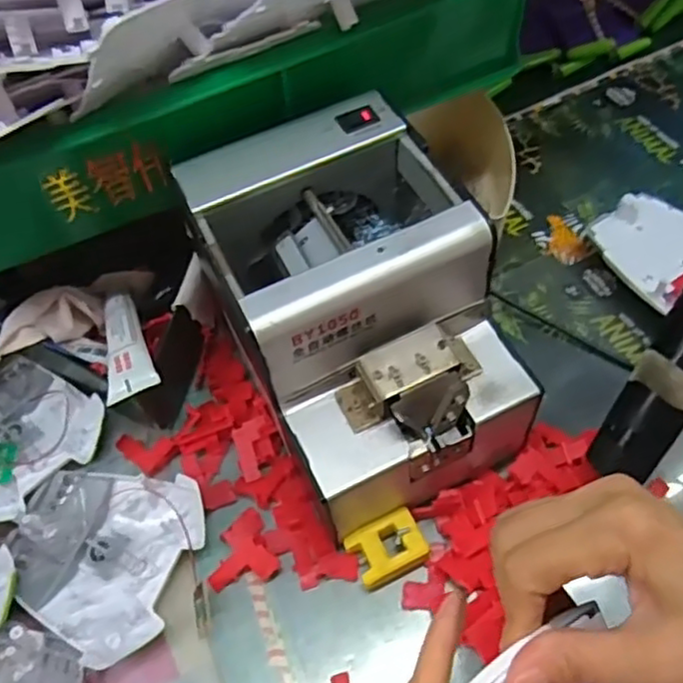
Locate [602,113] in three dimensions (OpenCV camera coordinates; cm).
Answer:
(21.2, -18.4, 54.2)

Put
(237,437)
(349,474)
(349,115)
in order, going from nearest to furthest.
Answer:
(349,474) < (349,115) < (237,437)

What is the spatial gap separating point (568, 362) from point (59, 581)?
0.33m

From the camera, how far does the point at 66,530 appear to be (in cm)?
38.7

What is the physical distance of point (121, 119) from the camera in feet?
1.10

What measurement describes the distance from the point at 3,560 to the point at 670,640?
32.9cm

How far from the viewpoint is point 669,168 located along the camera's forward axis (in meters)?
0.51

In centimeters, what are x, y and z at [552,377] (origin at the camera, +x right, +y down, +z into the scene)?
(13.6, 2.4, 42.9)

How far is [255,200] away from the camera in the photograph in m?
0.35

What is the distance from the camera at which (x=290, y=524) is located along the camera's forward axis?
381mm

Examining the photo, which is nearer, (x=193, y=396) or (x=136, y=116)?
(x=136, y=116)

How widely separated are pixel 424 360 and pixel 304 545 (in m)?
0.14

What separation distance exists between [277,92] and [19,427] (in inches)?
10.26

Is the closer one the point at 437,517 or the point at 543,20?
the point at 437,517

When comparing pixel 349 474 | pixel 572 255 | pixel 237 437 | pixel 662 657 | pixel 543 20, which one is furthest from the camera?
pixel 543 20

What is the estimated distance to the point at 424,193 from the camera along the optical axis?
13.84 inches

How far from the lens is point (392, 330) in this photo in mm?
346

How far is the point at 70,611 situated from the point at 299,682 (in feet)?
0.43

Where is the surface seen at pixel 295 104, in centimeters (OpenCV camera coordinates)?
(-2.6, -13.2, 37.7)

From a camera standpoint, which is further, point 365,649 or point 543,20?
point 543,20

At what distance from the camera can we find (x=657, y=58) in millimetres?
566

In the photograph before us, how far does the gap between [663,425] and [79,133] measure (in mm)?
322

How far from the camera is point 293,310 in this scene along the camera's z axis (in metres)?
0.29
